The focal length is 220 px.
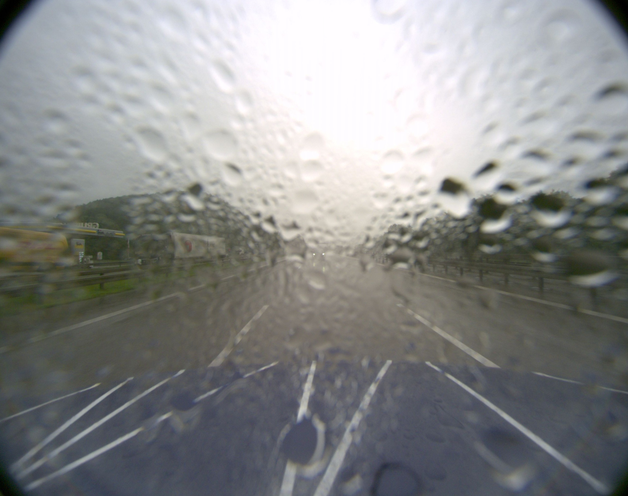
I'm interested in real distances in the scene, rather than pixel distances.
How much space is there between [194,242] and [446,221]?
1985 inches

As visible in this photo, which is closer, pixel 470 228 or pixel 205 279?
pixel 205 279

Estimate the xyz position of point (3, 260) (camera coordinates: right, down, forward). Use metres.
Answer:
(-15.92, 0.52, 11.27)

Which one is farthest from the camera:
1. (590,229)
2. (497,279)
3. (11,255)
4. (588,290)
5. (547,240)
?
(547,240)

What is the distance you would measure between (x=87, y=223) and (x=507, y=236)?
67.1 meters

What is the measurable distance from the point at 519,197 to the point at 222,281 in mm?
47366

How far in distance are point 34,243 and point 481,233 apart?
53.5 meters

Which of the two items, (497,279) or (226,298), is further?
(497,279)

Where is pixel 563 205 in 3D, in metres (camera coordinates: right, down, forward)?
(37.88, -6.88, 33.70)

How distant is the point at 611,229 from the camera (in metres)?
23.3

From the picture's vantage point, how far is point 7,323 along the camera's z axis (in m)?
5.74

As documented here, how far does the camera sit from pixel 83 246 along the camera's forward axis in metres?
44.0

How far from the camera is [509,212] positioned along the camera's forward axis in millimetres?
36833

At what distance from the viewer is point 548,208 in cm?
3376

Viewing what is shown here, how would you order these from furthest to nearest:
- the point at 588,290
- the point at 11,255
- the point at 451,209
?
the point at 451,209
the point at 11,255
the point at 588,290

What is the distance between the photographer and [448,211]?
51.7 meters

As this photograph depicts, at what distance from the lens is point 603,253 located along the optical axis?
23020mm

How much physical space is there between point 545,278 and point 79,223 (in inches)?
2113

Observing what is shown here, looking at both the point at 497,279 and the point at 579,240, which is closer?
the point at 497,279

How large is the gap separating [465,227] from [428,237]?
15.1m

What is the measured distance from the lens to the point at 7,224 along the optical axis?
86.3 feet

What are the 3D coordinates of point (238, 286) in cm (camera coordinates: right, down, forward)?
(-366, 170, 1047)

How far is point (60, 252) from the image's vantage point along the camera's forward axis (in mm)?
13799
